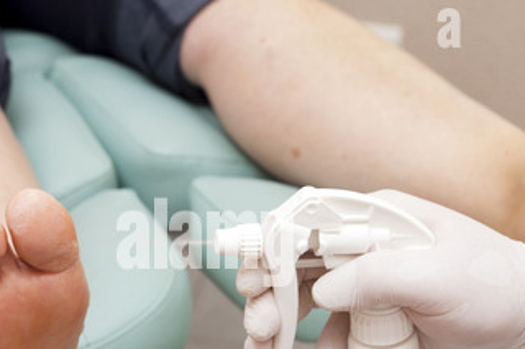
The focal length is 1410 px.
the spray nozzle located at <320, 238> → the white spray bottle located at <373, 344> length	0.071 metres
lens-to-surface at <171, 36> distance	1.148 metres
the white spray bottle distance from lens	0.819 metres
nearer of the chair cushion located at <150, 130> and the spray nozzle	the spray nozzle
